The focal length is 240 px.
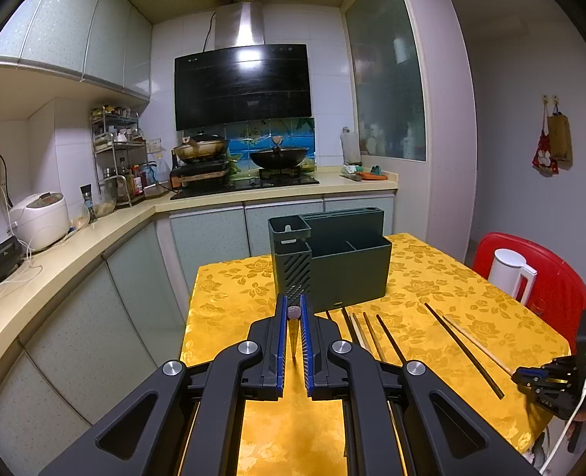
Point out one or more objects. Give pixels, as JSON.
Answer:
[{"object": "dark chopstick", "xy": [294, 337]}]

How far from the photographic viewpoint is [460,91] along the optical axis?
70.1cm

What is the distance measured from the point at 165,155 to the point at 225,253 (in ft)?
2.79

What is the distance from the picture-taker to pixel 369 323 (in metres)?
0.37

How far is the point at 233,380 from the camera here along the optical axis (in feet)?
0.19

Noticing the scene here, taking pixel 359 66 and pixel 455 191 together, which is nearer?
pixel 455 191

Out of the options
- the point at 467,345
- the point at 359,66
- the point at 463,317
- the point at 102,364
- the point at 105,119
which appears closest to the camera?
the point at 467,345

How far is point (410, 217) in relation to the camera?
1018 mm

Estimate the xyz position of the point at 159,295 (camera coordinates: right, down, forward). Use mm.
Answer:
(-614, 263, 961)

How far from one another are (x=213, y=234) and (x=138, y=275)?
395 mm

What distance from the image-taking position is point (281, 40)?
121.0 cm

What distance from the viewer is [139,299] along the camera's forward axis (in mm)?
771

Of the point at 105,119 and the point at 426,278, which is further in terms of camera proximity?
the point at 105,119

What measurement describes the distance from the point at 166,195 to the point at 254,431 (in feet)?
4.29

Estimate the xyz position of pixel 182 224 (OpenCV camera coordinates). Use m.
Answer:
(-0.510, -0.062, 1.024)

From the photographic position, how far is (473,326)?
1.023 feet

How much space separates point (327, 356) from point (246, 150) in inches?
60.99

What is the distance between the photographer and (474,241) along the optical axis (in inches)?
78.23
